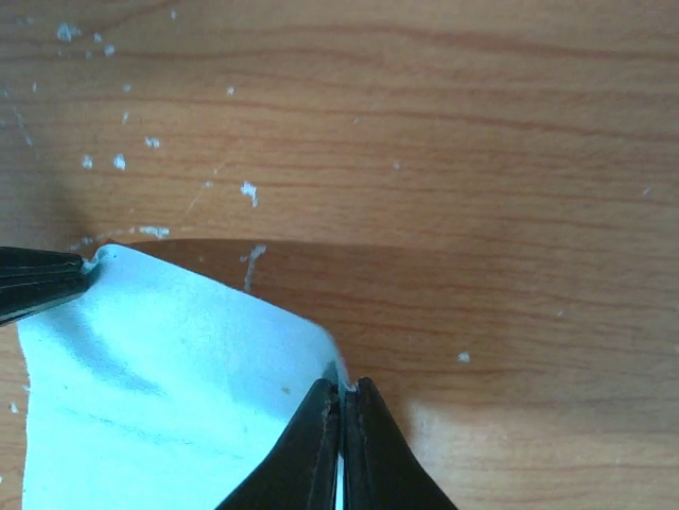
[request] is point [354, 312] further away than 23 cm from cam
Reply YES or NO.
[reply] NO
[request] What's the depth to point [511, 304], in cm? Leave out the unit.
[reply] 10.5
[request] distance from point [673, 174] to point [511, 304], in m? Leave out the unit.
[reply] 0.046
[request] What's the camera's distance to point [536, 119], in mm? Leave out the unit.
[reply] 99
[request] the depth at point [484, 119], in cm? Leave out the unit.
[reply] 10.2
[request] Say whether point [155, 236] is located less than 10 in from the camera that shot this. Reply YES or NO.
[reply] YES
